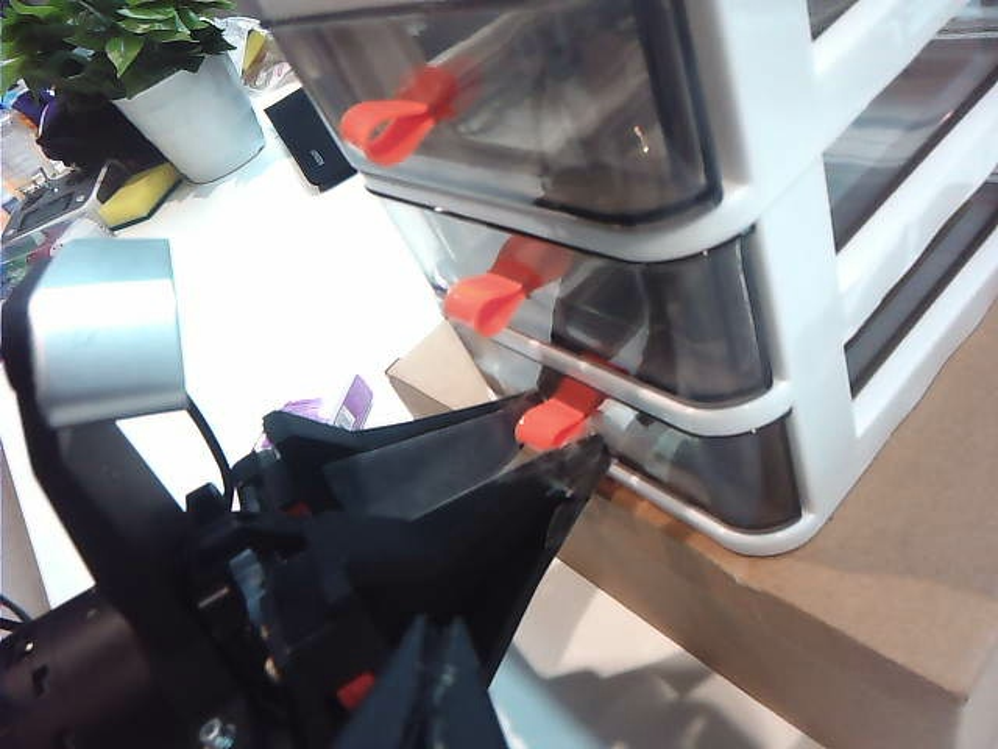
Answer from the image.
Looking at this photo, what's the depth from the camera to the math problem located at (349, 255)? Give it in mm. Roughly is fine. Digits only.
not in view
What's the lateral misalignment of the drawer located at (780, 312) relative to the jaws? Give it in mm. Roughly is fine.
right 59
